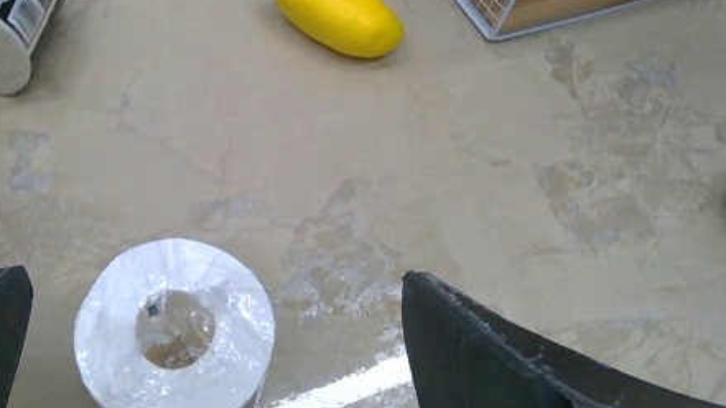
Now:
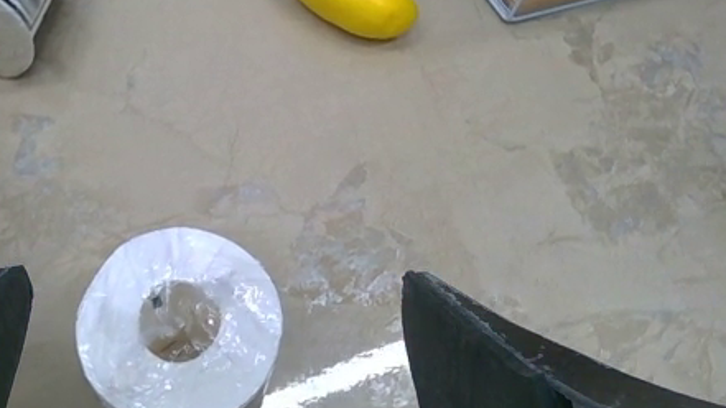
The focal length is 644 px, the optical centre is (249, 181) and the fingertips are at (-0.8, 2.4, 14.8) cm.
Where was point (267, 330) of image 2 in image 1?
[260, 337]
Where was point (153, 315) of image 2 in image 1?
[149, 323]
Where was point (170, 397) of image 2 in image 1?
[166, 402]
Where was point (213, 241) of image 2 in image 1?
[207, 251]
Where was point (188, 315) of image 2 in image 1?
[183, 322]
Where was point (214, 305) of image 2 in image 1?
[209, 312]
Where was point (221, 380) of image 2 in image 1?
[216, 386]
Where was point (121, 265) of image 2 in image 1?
[117, 275]
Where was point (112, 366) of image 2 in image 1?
[109, 372]
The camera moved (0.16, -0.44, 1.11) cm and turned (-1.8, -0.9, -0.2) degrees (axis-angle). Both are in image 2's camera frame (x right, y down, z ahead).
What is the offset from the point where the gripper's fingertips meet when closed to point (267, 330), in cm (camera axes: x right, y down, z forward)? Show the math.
Same point in image 1: (260, 337)
Lens distortion: small
With the camera's turn undone = (260, 337) rotated by (1.8, 0.9, 0.2) degrees = (270, 316)
Shift in y = 316 - 330 = -14 px
Pixels from centre = 316 - 181 = 135 px
Depth = (focal length · move down - pixels from centre · move ahead) / shift = (644 · (-0.44) - 135 · 1.11) / (-14) = (-283.36 - 149.85) / (-14) = -433.21 / (-14) = 30.9 cm
Right of the camera = (x - centre x) · depth / focal length = (267 - 249) · 30.9 / 644 = 0.9 cm
Down from the camera = (y - centre y) · depth / focal length = (330 - 181) · 30.9 / 644 = 7.1 cm
From the fingertips = (right, down, depth) - fingertips = (0.9, 7.1, 30.9) - (-0.8, 2.4, 14.8) = (1.7, 4.7, 16.1) cm
Would closing now pinch that exact spot? no
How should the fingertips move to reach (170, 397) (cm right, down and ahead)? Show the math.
Same point in image 1: (166, 402)
Lens distortion: small
With the camera's turn undone = (166, 402) rotated by (1.8, 0.9, 0.2) degrees = (176, 379)
Shift in y = 379 - 397 = -18 px
Pixels from centre = 379 - 181 = 198 px
Depth = (focal length · move down - pixels from centre · move ahead) / shift = (644 · (-0.44) - 198 · 1.11) / (-18) = (-283.36 - 219.78) / (-18) = -503.14 / (-18) = 28.0 cm
Right of the camera = (x - centre x) · depth / focal length = (170 - 249) · 28.0 / 644 = -3.4 cm
Down from the camera = (y - centre y) · depth / focal length = (397 - 181) · 28.0 / 644 = 9.4 cm
From the fingertips = (right, down, depth) - fingertips = (-3.4, 9.4, 28.0) - (-0.8, 2.4, 14.8) = (-2.6, 7.0, 13.2) cm
Would closing now pinch that exact spot? no
